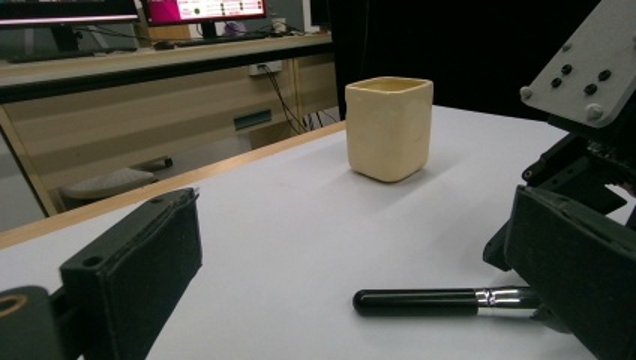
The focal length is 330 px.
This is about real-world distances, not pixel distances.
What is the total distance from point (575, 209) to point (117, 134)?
150.7cm

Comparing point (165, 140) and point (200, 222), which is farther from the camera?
point (165, 140)

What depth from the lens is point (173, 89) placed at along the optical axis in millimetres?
1363

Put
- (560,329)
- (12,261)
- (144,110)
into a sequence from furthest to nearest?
1. (144,110)
2. (12,261)
3. (560,329)

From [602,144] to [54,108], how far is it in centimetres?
147.6

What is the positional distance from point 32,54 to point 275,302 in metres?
1.992

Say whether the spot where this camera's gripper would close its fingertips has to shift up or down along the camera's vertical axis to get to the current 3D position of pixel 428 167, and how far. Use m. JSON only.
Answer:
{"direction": "up", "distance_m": 0.024}

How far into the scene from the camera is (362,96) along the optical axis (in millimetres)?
363

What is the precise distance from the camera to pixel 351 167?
424 millimetres

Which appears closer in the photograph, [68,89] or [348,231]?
[348,231]

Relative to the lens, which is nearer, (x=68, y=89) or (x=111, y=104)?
(x=68, y=89)

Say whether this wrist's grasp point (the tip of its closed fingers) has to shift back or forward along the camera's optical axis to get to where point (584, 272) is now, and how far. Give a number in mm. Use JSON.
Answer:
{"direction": "back", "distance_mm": 45}

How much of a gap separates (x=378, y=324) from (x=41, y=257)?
0.323 m

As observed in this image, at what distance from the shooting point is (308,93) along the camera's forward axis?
1.760 meters

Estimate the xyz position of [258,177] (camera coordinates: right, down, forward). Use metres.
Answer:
(-0.081, -0.003, 0.443)

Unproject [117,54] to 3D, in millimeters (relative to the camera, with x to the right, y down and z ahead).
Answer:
(-769, -480, 1236)

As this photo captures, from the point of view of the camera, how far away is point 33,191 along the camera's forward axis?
1.152 m

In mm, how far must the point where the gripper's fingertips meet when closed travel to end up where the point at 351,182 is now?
296

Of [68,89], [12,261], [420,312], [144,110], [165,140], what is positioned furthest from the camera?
[165,140]

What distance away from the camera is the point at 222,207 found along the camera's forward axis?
0.374 meters

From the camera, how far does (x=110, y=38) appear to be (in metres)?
1.763

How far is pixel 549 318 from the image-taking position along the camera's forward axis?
0.601 feet

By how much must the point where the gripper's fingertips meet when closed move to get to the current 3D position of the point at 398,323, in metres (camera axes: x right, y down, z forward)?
(0.043, 0.088, 0.102)

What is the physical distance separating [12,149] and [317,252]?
1308 mm

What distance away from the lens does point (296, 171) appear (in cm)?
45.0

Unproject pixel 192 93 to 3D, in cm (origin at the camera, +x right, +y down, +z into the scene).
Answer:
(-55.1, -37.8, 141.9)

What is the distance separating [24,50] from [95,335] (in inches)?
84.41
